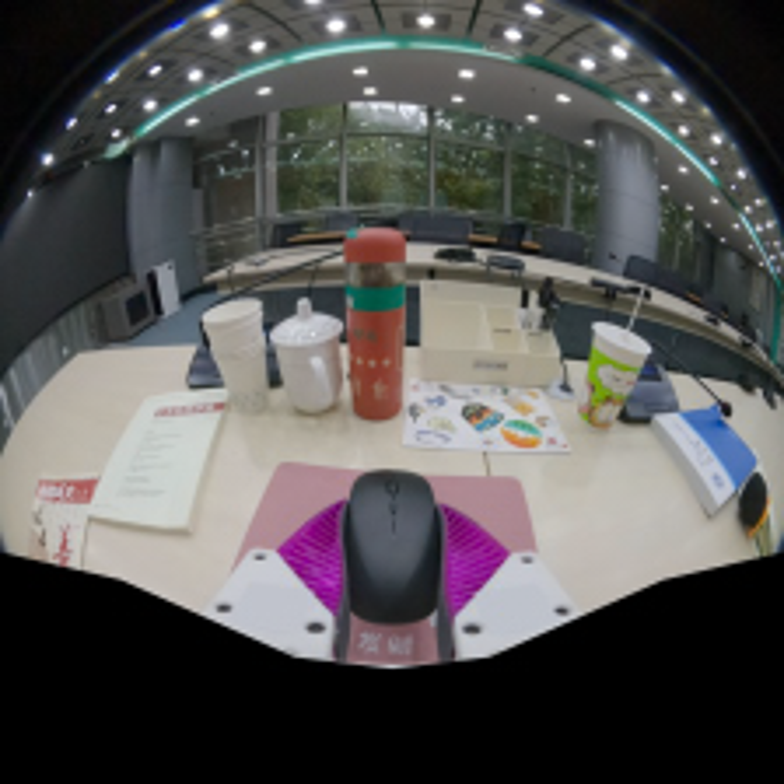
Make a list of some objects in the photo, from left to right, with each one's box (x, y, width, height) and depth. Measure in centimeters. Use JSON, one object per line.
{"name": "white paper document", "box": [91, 388, 137, 140], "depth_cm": 26.4}
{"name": "white paper cup", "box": [203, 298, 59, 52], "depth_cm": 31.9}
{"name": "white paper cup", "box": [214, 340, 56, 73], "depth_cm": 36.0}
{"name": "white lidded mug", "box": [270, 298, 73, 115], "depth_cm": 32.6}
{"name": "red thermos bottle", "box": [343, 228, 63, 192], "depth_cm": 28.2}
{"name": "sticker sheet", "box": [402, 378, 168, 77], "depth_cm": 38.7}
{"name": "beige storage box", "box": [420, 280, 140, 108], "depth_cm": 46.3}
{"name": "white paper cup", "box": [578, 322, 73, 108], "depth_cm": 28.9}
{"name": "black microphone", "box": [588, 276, 63, 25], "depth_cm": 127.9}

